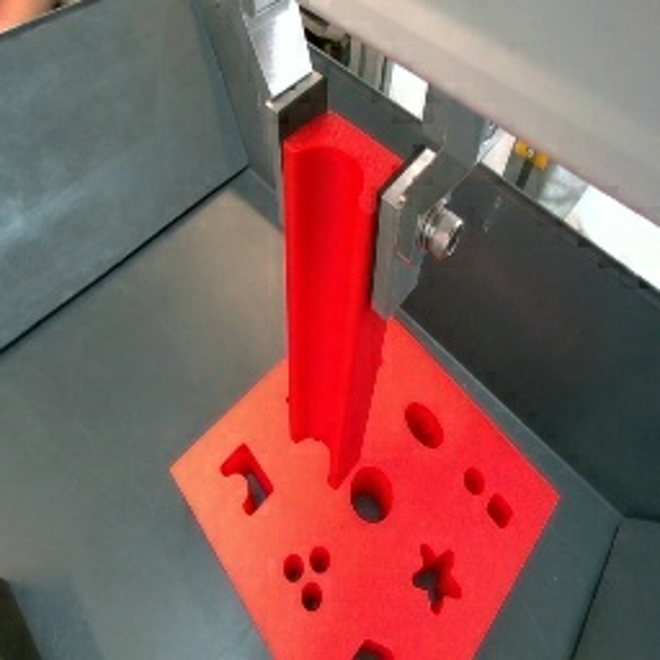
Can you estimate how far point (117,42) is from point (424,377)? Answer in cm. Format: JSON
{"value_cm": 44.8}
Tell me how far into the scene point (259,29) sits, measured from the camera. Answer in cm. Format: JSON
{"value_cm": 11.3}
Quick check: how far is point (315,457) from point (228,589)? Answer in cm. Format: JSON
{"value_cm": 11.0}
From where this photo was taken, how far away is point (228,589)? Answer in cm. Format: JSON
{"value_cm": 33.1}
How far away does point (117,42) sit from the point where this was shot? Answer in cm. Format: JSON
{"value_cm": 46.4}
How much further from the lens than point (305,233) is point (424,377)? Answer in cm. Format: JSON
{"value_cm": 23.0}
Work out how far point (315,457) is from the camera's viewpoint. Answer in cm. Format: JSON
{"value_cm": 33.2}
